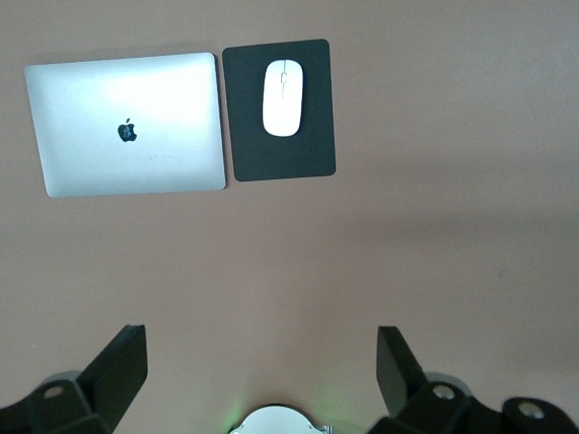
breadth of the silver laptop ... 0.212 m
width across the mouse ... 0.057 m
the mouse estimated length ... 0.115 m
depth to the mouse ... 0.588 m
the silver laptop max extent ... 0.302 m
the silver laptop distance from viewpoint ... 0.621 m
